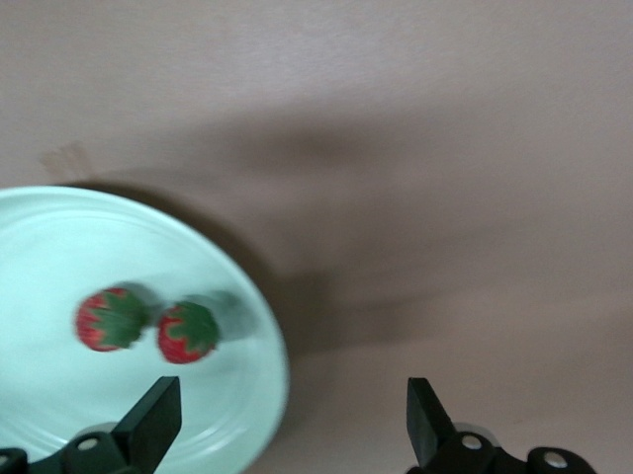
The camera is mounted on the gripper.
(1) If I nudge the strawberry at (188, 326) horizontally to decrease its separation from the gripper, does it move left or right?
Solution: right
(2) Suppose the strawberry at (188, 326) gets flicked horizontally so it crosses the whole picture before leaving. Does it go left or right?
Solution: right
